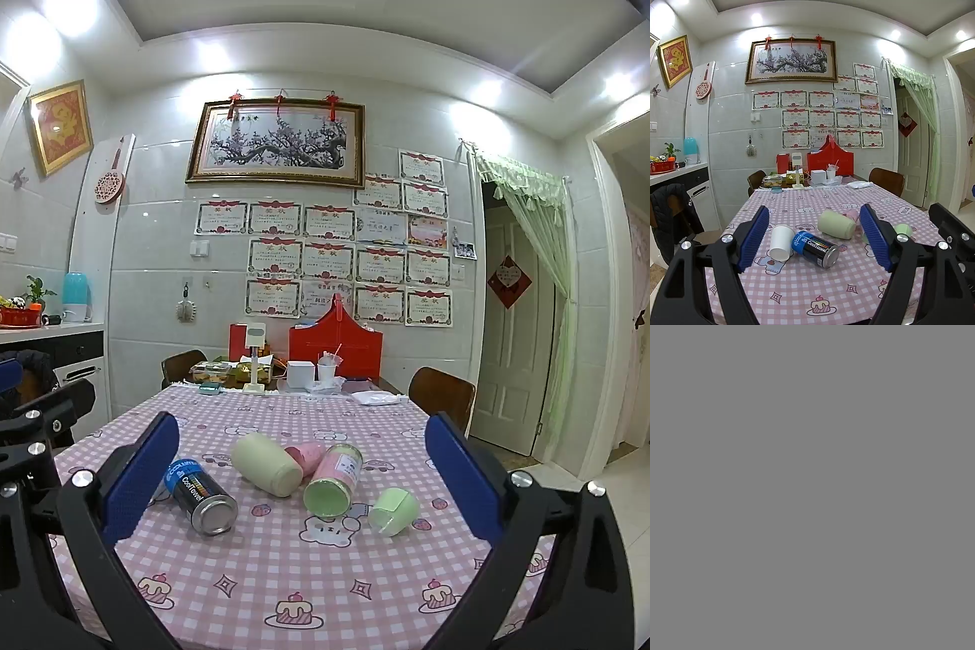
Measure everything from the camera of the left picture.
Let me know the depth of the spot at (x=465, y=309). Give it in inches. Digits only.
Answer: 62.6
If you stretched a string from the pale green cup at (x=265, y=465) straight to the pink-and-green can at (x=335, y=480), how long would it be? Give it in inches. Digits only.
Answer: 4.2
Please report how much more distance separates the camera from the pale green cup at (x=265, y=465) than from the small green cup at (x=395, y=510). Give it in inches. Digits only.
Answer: 3.4
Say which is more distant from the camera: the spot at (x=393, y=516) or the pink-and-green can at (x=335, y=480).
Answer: pink-and-green can at (x=335, y=480)
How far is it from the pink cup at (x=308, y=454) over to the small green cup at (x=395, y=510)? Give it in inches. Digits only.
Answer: 7.4
